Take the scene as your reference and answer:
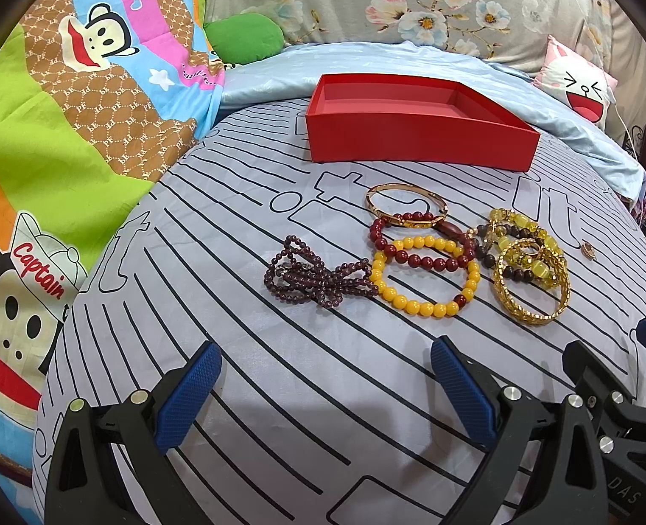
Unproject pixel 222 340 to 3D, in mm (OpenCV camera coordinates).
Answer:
(-55, 42, 130)

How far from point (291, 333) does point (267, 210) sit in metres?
0.104

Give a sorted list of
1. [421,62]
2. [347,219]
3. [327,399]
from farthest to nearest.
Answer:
[421,62] → [347,219] → [327,399]

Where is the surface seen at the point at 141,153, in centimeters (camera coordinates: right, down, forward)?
(-26.8, -16.0, 29.1)

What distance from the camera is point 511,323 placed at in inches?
4.66

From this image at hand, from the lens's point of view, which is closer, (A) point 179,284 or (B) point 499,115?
(A) point 179,284

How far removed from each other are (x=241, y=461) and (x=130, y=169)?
364 mm

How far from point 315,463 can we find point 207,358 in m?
0.066

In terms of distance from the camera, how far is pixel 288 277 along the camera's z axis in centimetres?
14.4

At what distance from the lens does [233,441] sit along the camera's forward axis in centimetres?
9.5

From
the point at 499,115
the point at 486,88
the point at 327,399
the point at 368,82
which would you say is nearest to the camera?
the point at 327,399

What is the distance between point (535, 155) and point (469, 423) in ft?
1.176

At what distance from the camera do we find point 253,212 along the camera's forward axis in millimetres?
196

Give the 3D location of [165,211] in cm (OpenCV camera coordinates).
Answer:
(-15.0, -4.9, 21.3)

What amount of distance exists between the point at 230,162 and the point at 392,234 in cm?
19.3

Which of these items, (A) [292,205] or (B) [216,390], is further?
(A) [292,205]

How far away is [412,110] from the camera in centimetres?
33.2

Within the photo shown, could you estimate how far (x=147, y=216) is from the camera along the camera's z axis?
8.33 inches

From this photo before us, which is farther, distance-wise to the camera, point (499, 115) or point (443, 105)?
point (443, 105)

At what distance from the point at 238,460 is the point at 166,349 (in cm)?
7.6

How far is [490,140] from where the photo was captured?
19.2cm

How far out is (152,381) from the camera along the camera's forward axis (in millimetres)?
113

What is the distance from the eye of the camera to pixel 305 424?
0.100 m
